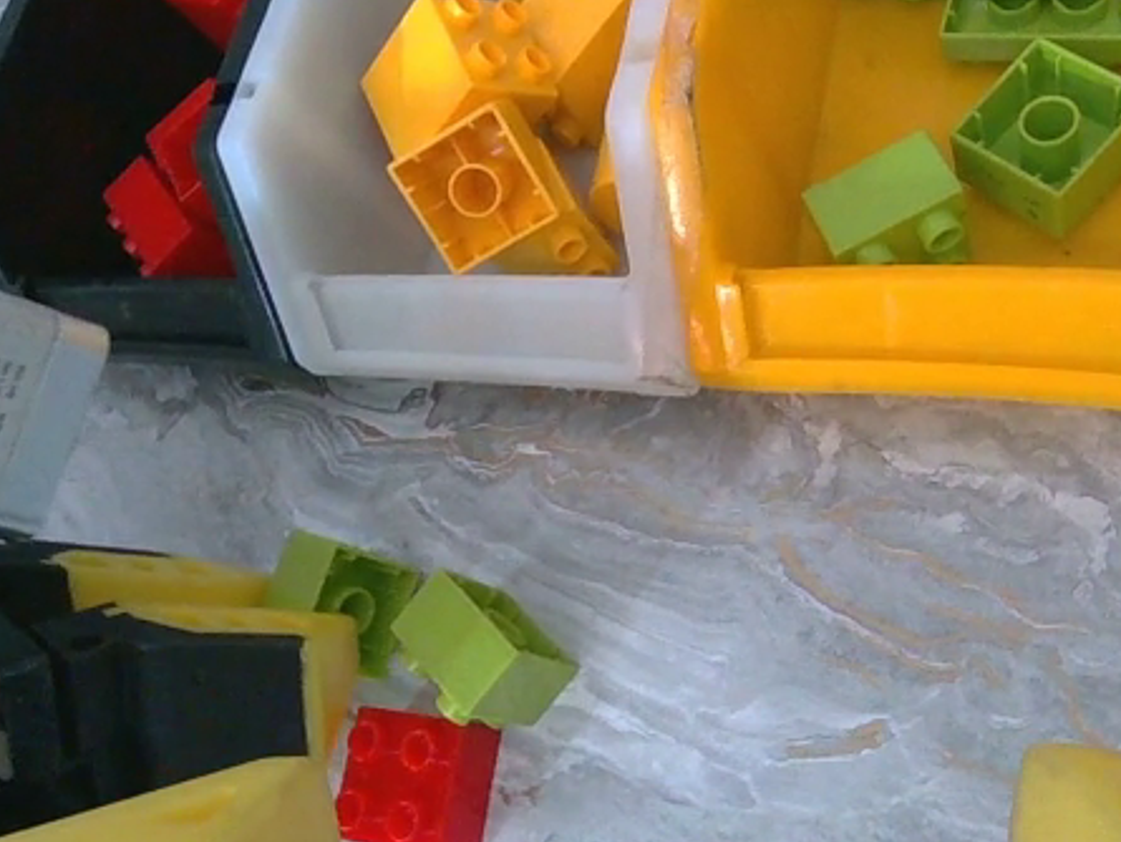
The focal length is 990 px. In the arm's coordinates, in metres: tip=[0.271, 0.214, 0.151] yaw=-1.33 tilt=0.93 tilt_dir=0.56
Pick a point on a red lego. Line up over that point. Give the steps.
Red lego: pixel (416, 790)
Going straight down, the gripper lands at: (921, 831)
Error right in the picture ≈ -0.111 m
Error up in the picture ≈ 0.012 m
Picture right, in the arm's axes = (cos(yaw), sin(yaw)) = (cos(-1.33), sin(-1.33)) = (0.238, -0.971)
Picture up, in the arm's axes = (-sin(yaw), cos(yaw)) = (0.971, 0.238)
Move = error right × picture right + error up × picture up = -0.111 × (0.238, -0.971) + 0.012 × (0.971, 0.238) = (-0.015, 0.111) m
Target = tip + move = (0.271, 0.214) + (-0.015, 0.111) = (0.256, 0.325) m
Distance to move = √((-0.015)² + 0.111²) = 0.112 m
Lined up to begin with (within 0.02 m)? 0.112 ≥ 0.02, so no
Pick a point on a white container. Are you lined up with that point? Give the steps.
White container: pixel (361, 286)
Going straight down, the gripper lands at: (921, 831)
Error right in the picture ≈ -0.119 m
Error up in the picture ≈ 0.135 m
Picture right, in the arm's axes = (cos(yaw), sin(yaw)) = (cos(-1.33), sin(-1.33)) = (0.238, -0.971)
Picture up, in the arm's axes = (-sin(yaw), cos(yaw)) = (0.971, 0.238)
Move = error right × picture right + error up × picture up = -0.119 × (0.238, -0.971) + 0.135 × (0.971, 0.238) = (0.103, 0.148) m
Target = tip + move = (0.271, 0.214) + (0.103, 0.148) = (0.374, 0.362) m
Distance to move = √(0.103² + 0.148²) = 0.180 m
Lined up (within 0.02 m)? 0.180 ≥ 0.02, so no
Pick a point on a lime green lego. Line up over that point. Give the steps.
Lime green lego: pixel (467, 634)
Going straight down, the gripper lands at: (921, 831)
Error right in the picture ≈ -0.092 m
Error up in the picture ≈ 0.044 m
Picture right, in the arm's axes = (cos(yaw), sin(yaw)) = (cos(-1.33), sin(-1.33)) = (0.238, -0.971)
Picture up, in the arm's axes = (-sin(yaw), cos(yaw)) = (0.971, 0.238)
Move = error right × picture right + error up × picture up = -0.092 × (0.238, -0.971) + 0.044 × (0.971, 0.238) = (0.021, 0.100) m
Target = tip + move = (0.271, 0.214) + (0.021, 0.100) = (0.292, 0.314) m
Distance to move = √(0.021² + 0.100²) = 0.102 m
Lined up to begin with (within 0.02 m)? 0.102 ≥ 0.02, so no
